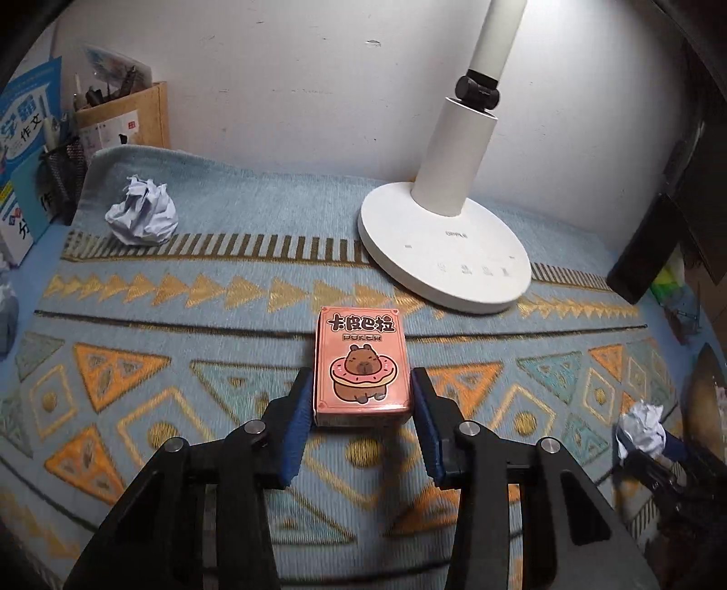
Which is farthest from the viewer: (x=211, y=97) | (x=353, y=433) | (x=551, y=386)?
(x=211, y=97)

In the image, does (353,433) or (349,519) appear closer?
(349,519)

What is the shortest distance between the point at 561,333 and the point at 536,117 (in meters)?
0.231

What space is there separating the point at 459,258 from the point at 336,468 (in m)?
0.157

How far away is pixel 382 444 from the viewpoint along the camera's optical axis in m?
0.119

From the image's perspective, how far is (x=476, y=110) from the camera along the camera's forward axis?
16.2cm

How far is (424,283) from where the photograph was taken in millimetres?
170

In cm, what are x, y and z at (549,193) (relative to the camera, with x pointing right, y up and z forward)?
(24.9, 14.4, 28.5)

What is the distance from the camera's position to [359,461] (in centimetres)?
11.2

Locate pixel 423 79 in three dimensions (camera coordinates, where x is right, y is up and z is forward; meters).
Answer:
(0.058, 0.206, 0.192)

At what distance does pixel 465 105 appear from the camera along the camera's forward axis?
16.1 cm

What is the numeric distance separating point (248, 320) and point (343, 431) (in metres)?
0.080

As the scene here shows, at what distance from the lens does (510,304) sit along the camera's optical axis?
181 mm

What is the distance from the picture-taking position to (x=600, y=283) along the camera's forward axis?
26.1 centimetres

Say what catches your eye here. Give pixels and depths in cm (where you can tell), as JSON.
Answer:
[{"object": "mesh cup", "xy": [64, 173]}, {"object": "cardboard pen holder", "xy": [123, 118]}, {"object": "pink playing-card box", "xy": [362, 366], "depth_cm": 11.1}, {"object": "white desk lamp", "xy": [445, 259], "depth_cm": 18.7}, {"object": "patterned mat", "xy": [182, 291], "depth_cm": 15.1}]

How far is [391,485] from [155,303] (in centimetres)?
16.8

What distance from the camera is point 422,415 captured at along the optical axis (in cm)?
9.0

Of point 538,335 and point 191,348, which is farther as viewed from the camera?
point 538,335
